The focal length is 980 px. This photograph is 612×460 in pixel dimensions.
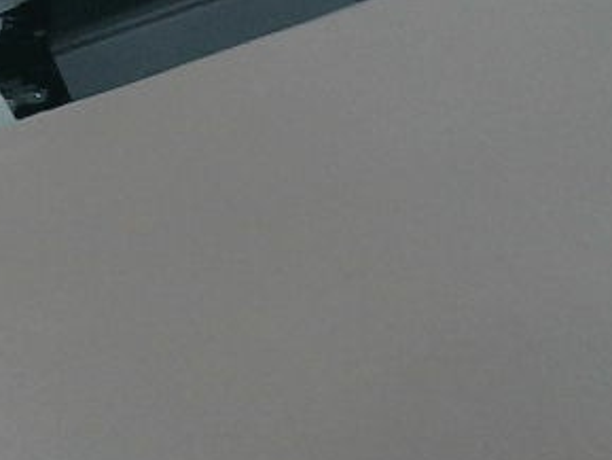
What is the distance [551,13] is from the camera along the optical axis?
1.614 ft

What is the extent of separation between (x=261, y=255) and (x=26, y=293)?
10.5cm

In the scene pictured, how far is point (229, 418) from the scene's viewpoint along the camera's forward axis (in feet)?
1.103

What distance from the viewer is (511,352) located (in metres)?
0.333

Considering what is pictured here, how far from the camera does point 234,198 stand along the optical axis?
1.429 ft

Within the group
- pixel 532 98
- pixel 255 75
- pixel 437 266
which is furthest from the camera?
pixel 255 75

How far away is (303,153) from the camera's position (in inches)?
17.77

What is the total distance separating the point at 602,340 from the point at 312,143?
0.565 ft

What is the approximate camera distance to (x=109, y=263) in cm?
41.9

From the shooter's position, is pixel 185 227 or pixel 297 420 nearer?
pixel 297 420

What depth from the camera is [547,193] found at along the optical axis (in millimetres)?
391

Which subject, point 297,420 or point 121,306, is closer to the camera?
point 297,420

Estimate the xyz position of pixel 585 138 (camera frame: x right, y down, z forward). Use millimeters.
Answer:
(110, -36, 413)

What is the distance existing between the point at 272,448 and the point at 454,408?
5.9 cm

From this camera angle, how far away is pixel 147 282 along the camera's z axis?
0.403 metres

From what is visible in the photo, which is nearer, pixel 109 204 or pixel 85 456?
pixel 85 456

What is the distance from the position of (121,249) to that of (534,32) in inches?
8.63

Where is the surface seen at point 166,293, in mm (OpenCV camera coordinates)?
(-56, 26, 395)

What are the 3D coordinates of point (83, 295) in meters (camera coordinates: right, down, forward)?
(-0.093, 0.028, 0.406)

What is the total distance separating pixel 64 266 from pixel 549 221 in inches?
7.91

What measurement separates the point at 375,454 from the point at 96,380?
114 millimetres

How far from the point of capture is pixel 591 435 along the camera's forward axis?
30.2 centimetres

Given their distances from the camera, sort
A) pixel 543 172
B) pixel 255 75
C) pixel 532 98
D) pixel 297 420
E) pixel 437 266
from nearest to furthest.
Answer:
1. pixel 297 420
2. pixel 437 266
3. pixel 543 172
4. pixel 532 98
5. pixel 255 75
